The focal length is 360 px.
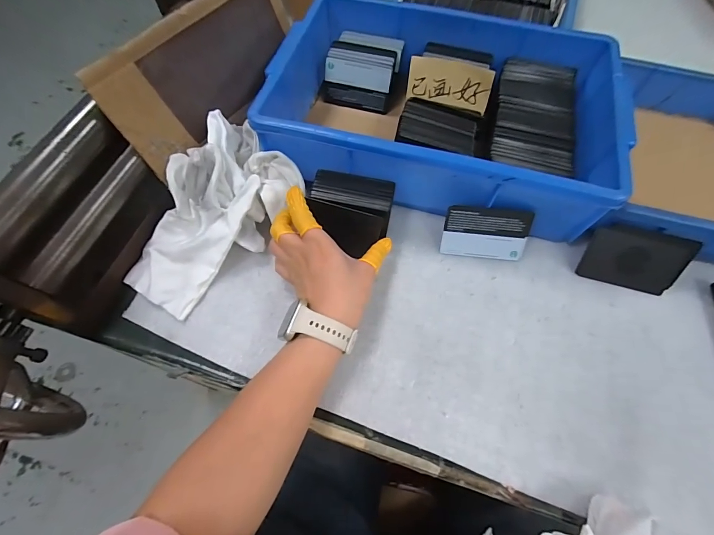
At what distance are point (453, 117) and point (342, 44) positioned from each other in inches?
7.17

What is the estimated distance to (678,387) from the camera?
332 mm

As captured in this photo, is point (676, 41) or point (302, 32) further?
point (676, 41)

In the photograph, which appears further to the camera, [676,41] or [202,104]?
[676,41]

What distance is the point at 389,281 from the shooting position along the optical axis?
0.379 m

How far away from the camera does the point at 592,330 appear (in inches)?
13.82

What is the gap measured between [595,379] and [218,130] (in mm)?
450

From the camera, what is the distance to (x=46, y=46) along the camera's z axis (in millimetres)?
1585

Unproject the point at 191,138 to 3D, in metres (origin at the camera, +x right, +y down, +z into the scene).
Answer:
(-0.188, -0.147, 0.405)

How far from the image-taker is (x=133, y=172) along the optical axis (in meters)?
0.372

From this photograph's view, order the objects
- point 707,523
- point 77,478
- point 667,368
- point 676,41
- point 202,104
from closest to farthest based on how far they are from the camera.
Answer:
point 707,523
point 667,368
point 202,104
point 676,41
point 77,478

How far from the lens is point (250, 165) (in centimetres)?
40.3

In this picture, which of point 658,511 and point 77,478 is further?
point 77,478

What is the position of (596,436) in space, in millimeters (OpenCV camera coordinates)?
(212, 149, 315)

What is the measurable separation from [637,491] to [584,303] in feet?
0.542

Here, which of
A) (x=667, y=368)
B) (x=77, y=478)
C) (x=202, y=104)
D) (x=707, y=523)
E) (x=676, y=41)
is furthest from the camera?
(x=77, y=478)

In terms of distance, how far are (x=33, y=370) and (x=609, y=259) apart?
4.454 ft

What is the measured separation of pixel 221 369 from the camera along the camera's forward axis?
0.347 m

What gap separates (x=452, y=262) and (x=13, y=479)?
122.7cm

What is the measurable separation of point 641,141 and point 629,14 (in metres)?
0.258

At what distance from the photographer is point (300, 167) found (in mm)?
387

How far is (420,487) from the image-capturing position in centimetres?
51.4

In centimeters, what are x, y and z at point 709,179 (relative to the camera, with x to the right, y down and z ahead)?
(45.0, -11.2, 45.4)
